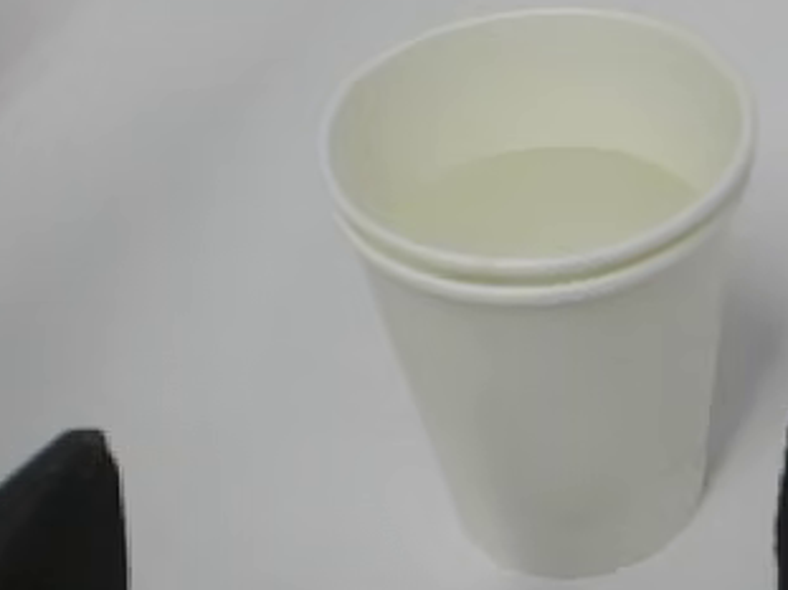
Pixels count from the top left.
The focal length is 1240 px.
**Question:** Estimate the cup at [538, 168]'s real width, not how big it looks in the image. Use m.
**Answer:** 0.06m

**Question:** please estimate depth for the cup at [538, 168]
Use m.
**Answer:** 0.25m

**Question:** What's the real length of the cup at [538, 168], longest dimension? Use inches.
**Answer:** 4in

